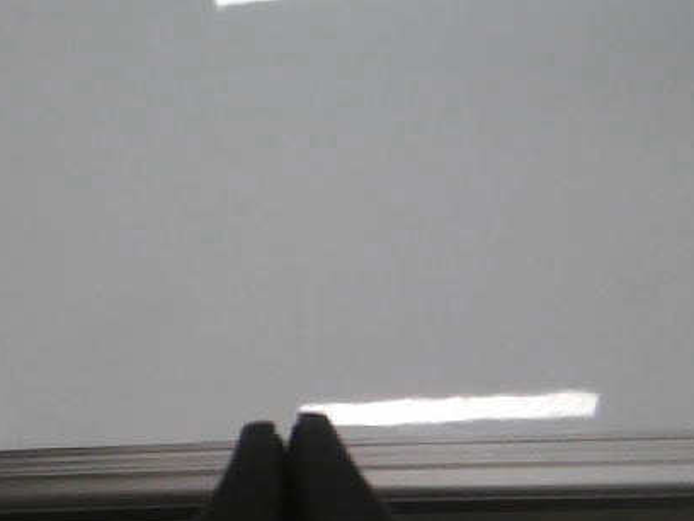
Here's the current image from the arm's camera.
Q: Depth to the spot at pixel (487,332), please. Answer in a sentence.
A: Relative to the camera, the spot at pixel (487,332) sits at a depth of 30.2 cm.
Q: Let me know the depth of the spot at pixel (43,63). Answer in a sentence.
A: The spot at pixel (43,63) sits 32.8 cm from the camera.
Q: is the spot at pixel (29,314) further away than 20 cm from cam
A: yes
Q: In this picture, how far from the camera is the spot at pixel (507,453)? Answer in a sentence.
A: The distance from the camera to the spot at pixel (507,453) comes out to 29.3 cm.
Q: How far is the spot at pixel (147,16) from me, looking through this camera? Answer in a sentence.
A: The image puts the spot at pixel (147,16) at a depth of 33.0 cm.
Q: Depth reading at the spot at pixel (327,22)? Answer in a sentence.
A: From where the picture was taken, the spot at pixel (327,22) is about 32.6 cm away.
